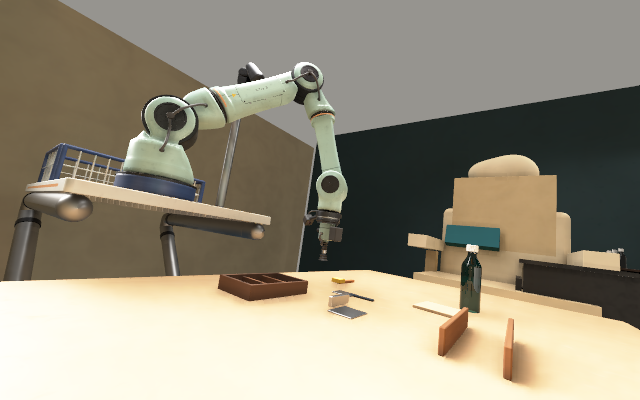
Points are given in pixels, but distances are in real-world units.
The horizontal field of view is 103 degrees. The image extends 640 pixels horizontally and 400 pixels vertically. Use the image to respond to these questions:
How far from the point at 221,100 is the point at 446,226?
6.944 feet

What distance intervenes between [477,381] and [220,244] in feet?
12.936

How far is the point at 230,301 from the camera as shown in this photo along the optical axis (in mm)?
437

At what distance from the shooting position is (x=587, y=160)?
2622 mm

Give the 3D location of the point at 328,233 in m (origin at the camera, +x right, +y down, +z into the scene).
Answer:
(0.022, 0.087, 0.673)

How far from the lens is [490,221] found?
6.877 feet

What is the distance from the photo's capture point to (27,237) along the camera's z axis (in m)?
0.778

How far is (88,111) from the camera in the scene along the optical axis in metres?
2.629

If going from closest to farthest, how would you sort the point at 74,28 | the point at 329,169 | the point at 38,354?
the point at 38,354
the point at 329,169
the point at 74,28

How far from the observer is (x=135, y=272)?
297.9 cm

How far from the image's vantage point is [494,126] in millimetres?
3182

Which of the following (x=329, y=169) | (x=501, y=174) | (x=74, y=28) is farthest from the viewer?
(x=74, y=28)

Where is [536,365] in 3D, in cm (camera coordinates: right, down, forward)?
(28.4, 21.7, 33.9)

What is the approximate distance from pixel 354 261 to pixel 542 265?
8.785 feet

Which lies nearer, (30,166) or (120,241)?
(30,166)

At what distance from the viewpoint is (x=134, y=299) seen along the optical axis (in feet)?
1.249

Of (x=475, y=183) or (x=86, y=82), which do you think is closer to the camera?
(x=475, y=183)

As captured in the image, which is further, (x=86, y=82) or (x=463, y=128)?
(x=463, y=128)

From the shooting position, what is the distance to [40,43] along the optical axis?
2359 millimetres

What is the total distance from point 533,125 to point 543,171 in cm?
55.7

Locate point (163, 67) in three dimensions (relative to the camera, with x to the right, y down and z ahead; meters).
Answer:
(-1.925, -1.630, 3.173)

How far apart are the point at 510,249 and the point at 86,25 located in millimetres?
4427

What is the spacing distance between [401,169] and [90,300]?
12.487ft
